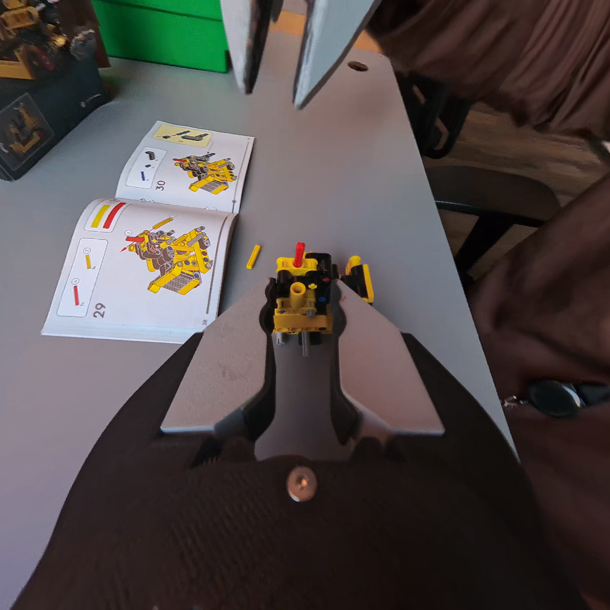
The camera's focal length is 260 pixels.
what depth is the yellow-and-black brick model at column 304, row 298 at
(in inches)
5.5in
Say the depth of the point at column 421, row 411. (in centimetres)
6.7cm
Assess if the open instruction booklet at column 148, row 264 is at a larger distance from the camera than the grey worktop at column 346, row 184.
no
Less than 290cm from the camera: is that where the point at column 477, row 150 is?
yes
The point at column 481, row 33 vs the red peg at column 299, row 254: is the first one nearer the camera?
no
